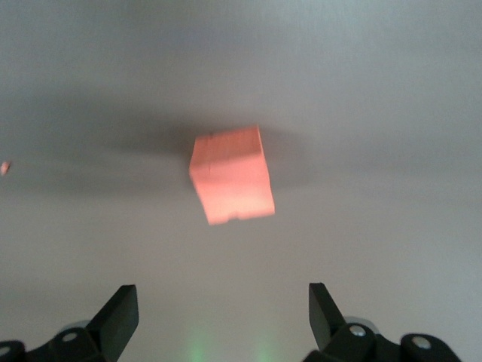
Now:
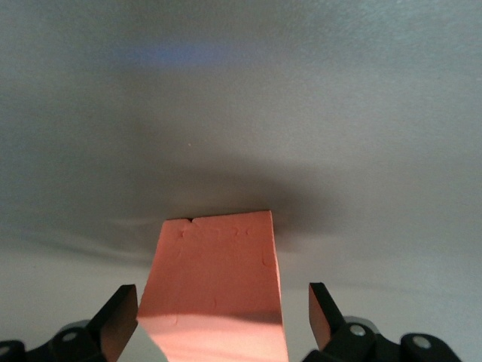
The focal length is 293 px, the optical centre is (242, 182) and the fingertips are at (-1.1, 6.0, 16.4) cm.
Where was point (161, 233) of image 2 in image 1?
[196, 140]
